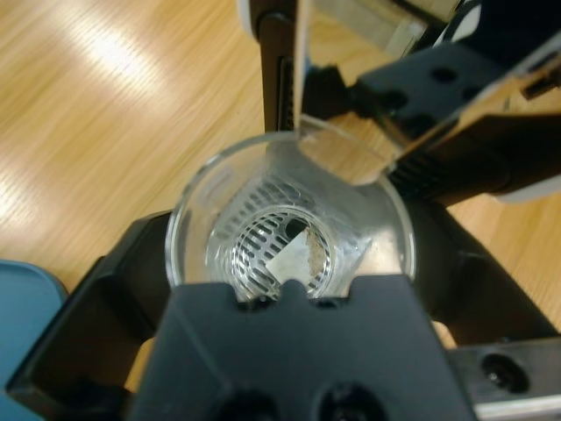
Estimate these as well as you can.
[INFO] camera range to the point at (6, 116): 184 mm
[INFO] camera range to the point at (343, 317): 50 mm
[INFO] camera range to the point at (400, 351): 45 mm
[INFO] camera range to the point at (211, 30): 211 mm
[INFO] camera range to the point at (9, 89): 188 mm
[INFO] camera range to the point at (35, 132): 183 mm
